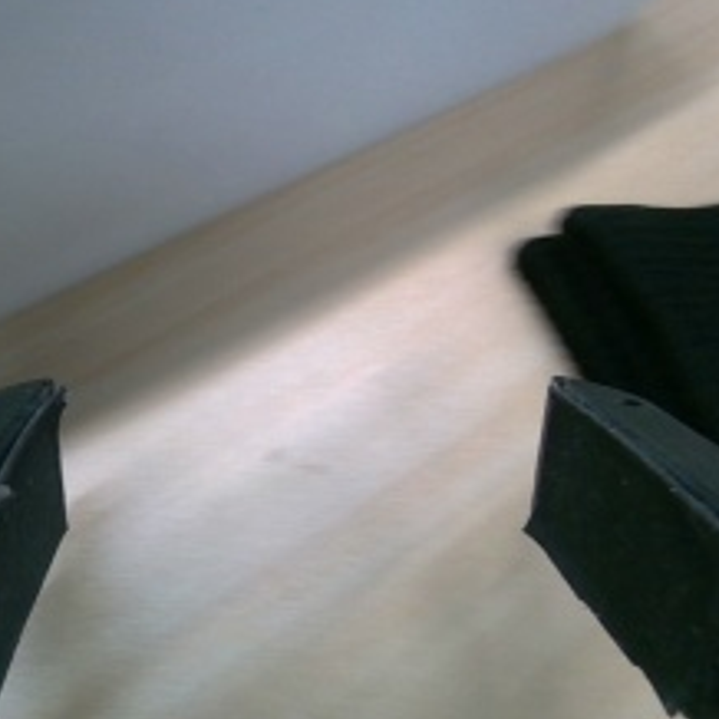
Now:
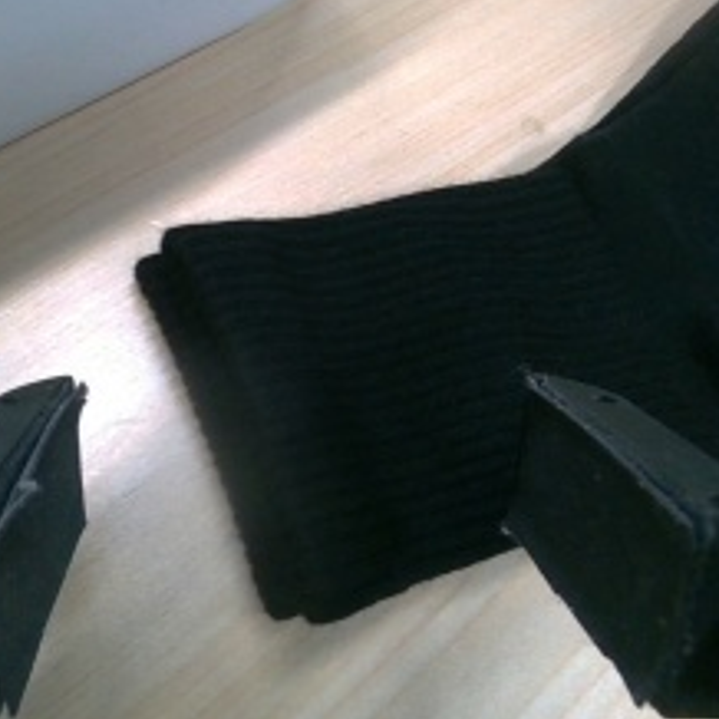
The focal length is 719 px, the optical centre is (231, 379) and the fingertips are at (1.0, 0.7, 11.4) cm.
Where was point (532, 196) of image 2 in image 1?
out of view
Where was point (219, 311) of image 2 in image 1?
[638, 281]
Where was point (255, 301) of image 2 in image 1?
[670, 276]
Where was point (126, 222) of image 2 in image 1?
[489, 215]
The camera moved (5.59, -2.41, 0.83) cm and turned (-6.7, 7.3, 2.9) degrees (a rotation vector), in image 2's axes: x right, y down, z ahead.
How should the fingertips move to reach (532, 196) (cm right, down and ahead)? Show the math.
In image 1: out of view, so can't triangulate
Depth by eye ≈ 16.3 cm
Right of the camera = (x - centre x) * depth / focal length = (532 - 231) * 16.3 / 719 = 6.8 cm
Down from the camera = (y - centre y) * depth / focal length = (196 - 379) * 16.3 / 719 = -4.1 cm
From the fingertips = (right, down, depth) - fingertips = (6.8, -4.1, 16.3) - (1.0, 0.7, 11.4) = (5.8, -4.8, 4.9) cm
Would closing now pinch that exact spot? no
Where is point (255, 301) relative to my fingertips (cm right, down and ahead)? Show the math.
In image 1: (670, 276)
Lens distortion: small
Without the rotation = (670, 276) rotated by (6.7, -7.3, -2.9) degrees = (554, 179)
Parallax in x = 554 - 255 = 299 px
Pixels from centre = 554 - 231 = 323 px
Depth = (focal length * move right - pixels from centre * move ahead) / parallax = (719 * 5.59 - 323 * 0.83) / 299 = (4019.21 - 268.09) / 299 = 3751.12 / 299 = 12.5 cm
Right of the camera = (x - centre x) * depth / focal length = (255 - 231) * 12.5 / 719 = 0.4 cm
Down from the camera = (y - centre y) * depth / focal length = (301 - 379) * 12.5 / 719 = -1.4 cm
From the fingertips = (right, down, depth) - fingertips = (0.4, -1.4, 12.5) - (1.0, 0.7, 11.4) = (-0.6, -2.1, 1.1) cm
Would closing now pinch that exact spot? no
